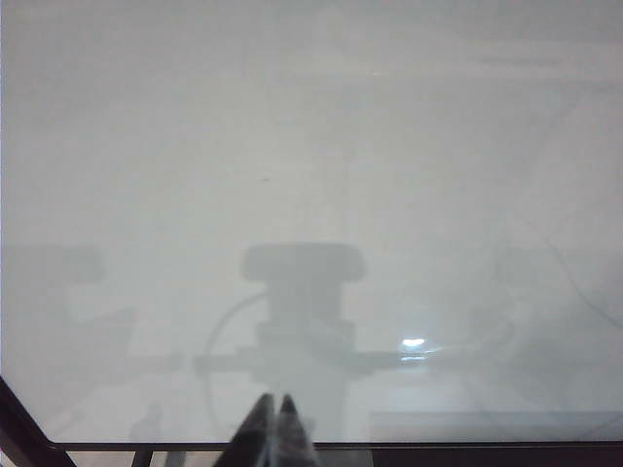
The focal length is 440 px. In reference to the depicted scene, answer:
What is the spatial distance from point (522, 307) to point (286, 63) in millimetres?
219

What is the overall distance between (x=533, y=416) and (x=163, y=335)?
31.0 centimetres

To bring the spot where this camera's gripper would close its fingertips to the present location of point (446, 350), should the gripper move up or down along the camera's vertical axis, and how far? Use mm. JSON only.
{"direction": "down", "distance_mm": 47}

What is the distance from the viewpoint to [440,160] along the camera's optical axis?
0.23 meters

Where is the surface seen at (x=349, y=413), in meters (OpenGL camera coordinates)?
(0.026, -0.154, -0.381)

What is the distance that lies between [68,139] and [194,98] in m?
0.07

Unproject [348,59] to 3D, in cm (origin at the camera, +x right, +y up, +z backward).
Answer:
(1.3, 7.8, -19.8)

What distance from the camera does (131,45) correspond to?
0.638ft

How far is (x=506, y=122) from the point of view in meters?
0.22

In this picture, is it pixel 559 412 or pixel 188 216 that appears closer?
pixel 188 216

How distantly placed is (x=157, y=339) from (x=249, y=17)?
0.23 metres

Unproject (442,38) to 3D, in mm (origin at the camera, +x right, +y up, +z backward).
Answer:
(53, 85, -193)

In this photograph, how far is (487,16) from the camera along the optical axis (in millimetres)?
188

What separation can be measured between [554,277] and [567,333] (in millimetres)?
59

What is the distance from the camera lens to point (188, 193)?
241 millimetres

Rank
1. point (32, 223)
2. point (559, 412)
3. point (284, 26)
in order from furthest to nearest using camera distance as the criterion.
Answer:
point (559, 412) → point (32, 223) → point (284, 26)

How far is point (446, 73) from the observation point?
0.20 m

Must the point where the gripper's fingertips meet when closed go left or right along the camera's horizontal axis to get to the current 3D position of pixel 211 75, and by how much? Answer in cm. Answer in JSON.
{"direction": "left", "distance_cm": 4.0}

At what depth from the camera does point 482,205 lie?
0.806 feet

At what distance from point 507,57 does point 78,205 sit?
0.24 m

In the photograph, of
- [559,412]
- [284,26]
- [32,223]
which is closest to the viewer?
[284,26]

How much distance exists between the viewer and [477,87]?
0.675ft

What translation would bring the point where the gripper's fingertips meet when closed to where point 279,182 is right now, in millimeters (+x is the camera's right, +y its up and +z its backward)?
(-12, 66, -141)

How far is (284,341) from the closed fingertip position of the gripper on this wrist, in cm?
22.8

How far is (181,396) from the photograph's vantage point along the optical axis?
366 millimetres

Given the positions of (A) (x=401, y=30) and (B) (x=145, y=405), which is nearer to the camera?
(A) (x=401, y=30)
